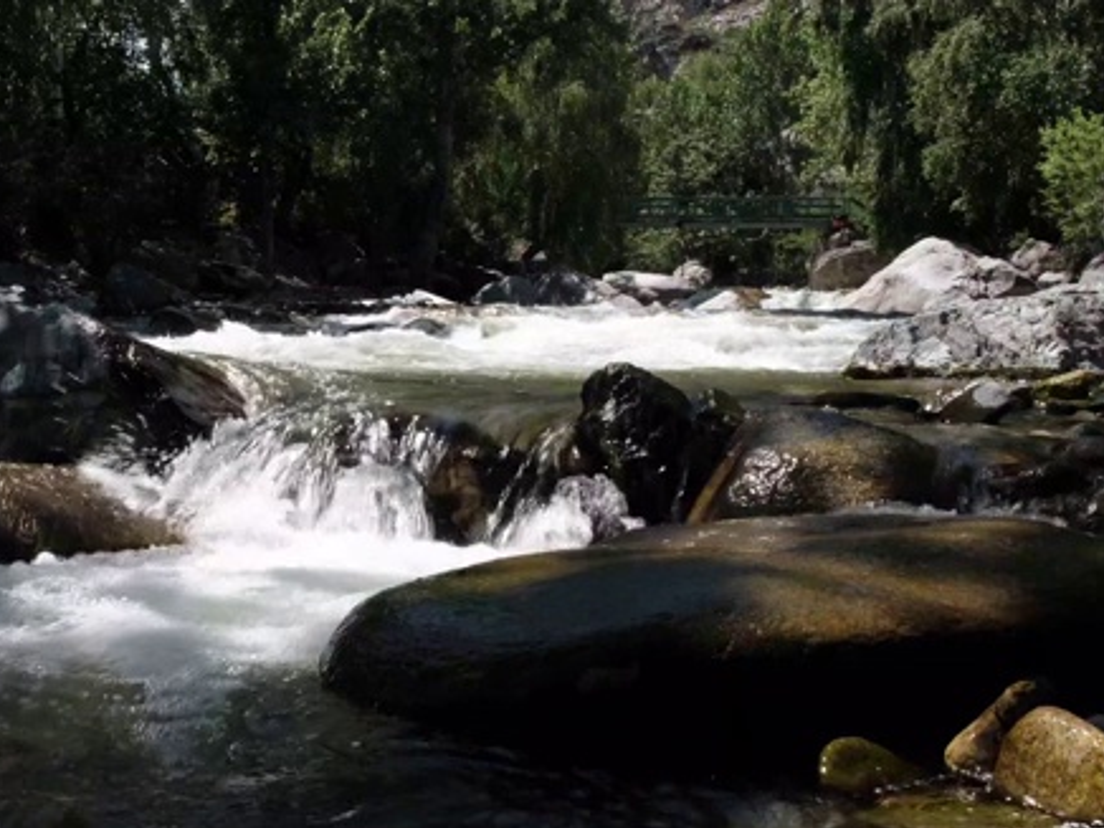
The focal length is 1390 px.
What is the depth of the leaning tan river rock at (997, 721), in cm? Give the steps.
Opposite edges: (1032, 679), (955, 775)
Physical span ≈ 36.0 cm
Apparent span = √((1032 - 955)² + (775 - 679)²) = 123 px
Depth = focal length · physical span / apparent span = 1390 · 36.0 / 123 = 406.8 cm
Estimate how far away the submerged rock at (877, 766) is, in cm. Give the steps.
Opposite edges: (818, 756), (921, 778)
Physical span ≈ 30.4 cm
Apparent span = √((921 - 818)² + (778 - 756)²) = 105 px
Depth = focal length · physical span / apparent span = 1390 · 30.4 / 105 = 402.4 cm
